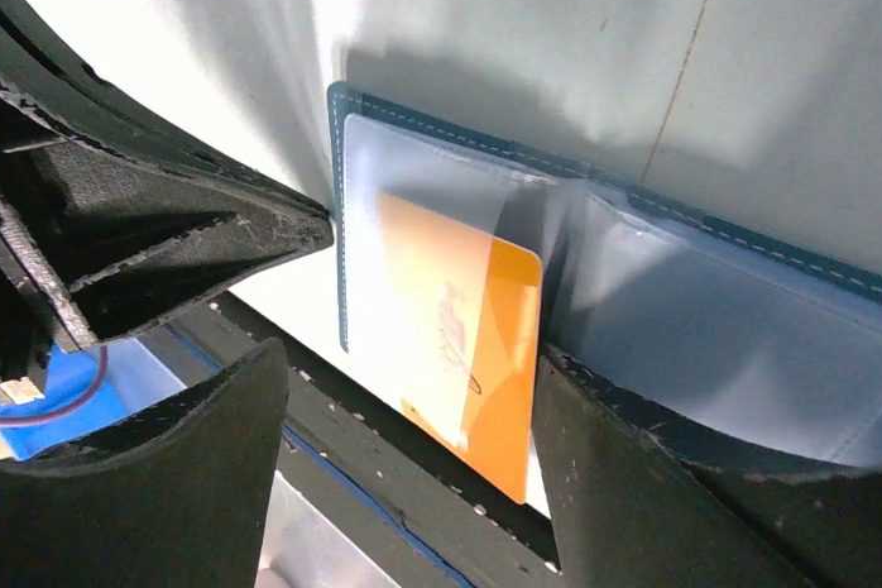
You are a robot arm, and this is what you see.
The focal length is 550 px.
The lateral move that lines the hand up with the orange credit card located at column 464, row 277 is 1.5 cm to the right.
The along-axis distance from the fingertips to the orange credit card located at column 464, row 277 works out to 1.0 cm.
